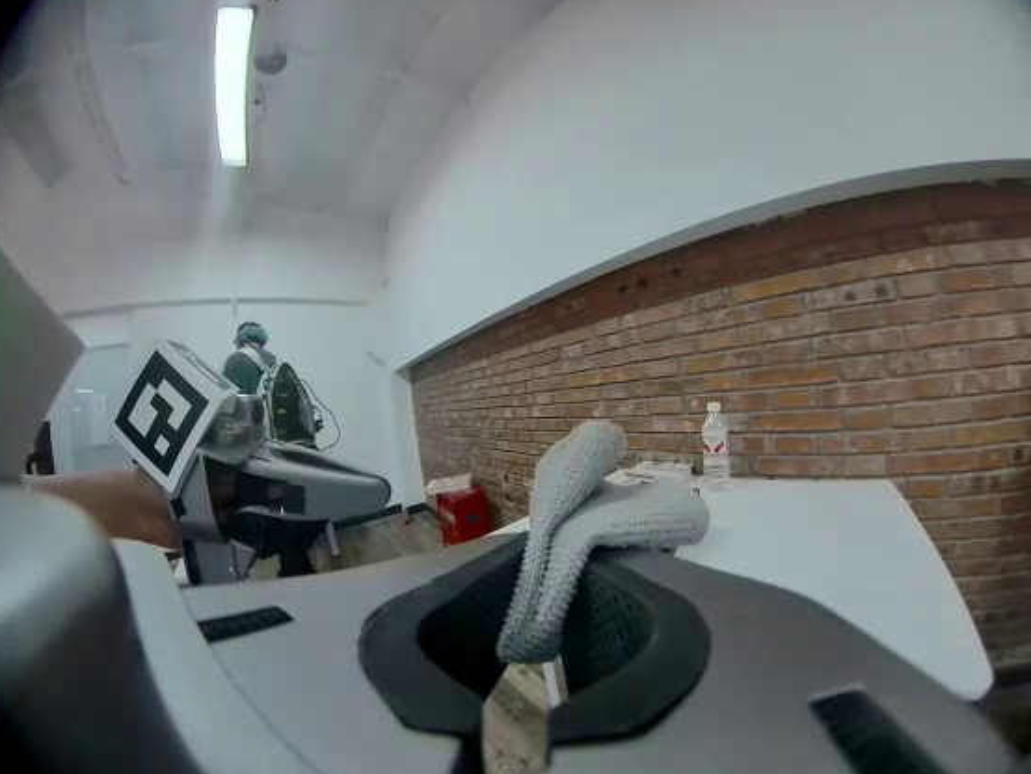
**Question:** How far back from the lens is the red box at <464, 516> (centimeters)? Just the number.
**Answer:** 149.2

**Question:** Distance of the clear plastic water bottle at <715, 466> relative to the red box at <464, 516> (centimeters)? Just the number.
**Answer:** 133.2

